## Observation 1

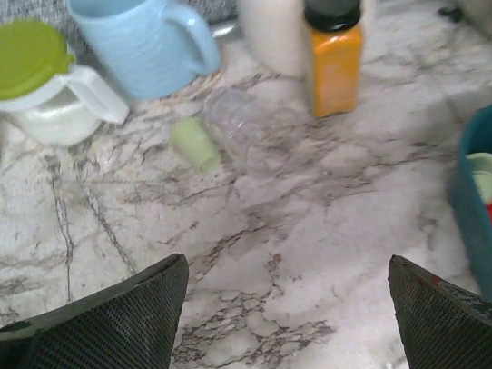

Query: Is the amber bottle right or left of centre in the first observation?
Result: Right
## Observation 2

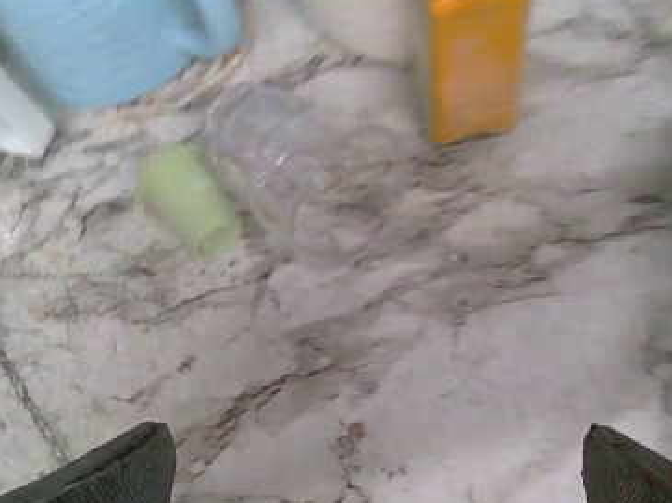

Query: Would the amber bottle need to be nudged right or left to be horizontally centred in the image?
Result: Left
